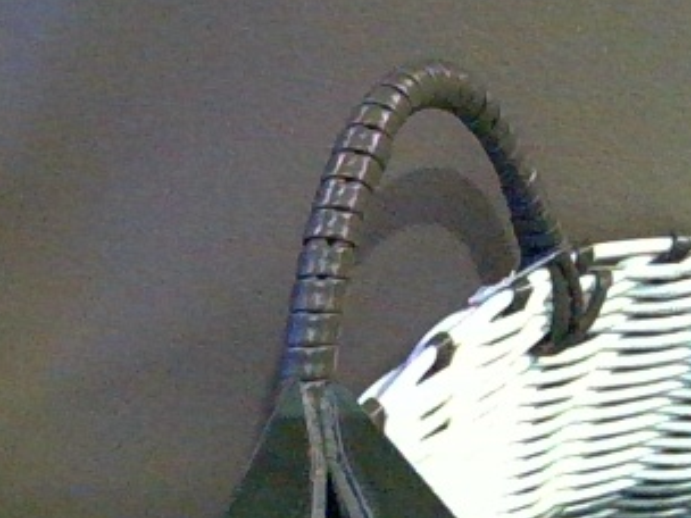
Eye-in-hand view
[request] The point at (192, 430) is how far from the camera?
A) 580 millimetres
B) 340 millimetres
[reply] B
[request] Quick one: the point at (642, 14) or the dark wrapped handle at (344, 194), which is farther out from the camera?
A) the point at (642, 14)
B) the dark wrapped handle at (344, 194)
[reply] A
[request] How far is the point at (303, 257) to the dark wrapped handle at (344, 194)?
[reply] 15 millimetres.
